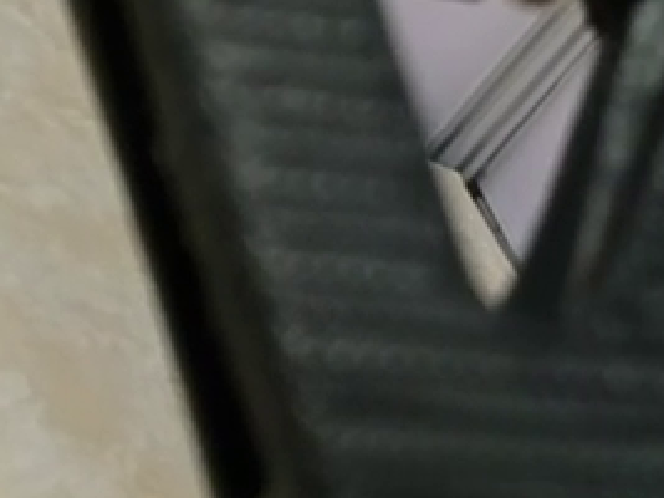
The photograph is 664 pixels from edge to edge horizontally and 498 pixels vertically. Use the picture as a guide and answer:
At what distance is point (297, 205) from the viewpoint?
0.05 meters

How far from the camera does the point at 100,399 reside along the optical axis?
1.566ft

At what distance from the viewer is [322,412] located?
0.160 feet

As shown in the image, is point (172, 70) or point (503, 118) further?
point (503, 118)

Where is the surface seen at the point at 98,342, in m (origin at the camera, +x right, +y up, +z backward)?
(-0.093, -0.037, -0.501)

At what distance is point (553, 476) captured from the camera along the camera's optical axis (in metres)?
0.05

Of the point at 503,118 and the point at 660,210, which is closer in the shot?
the point at 660,210

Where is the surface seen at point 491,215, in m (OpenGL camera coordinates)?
(0.119, 0.025, -0.944)

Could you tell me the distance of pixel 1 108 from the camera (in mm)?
584

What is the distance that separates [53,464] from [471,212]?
0.49 metres

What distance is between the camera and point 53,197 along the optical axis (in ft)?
1.83

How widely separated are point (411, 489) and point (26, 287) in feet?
1.53

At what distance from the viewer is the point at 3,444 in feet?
1.40

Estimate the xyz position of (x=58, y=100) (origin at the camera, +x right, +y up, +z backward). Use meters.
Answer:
(-0.136, 0.073, -0.622)

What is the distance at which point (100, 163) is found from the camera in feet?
1.98

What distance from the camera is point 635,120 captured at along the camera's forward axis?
56 mm

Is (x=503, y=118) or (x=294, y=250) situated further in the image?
(x=503, y=118)
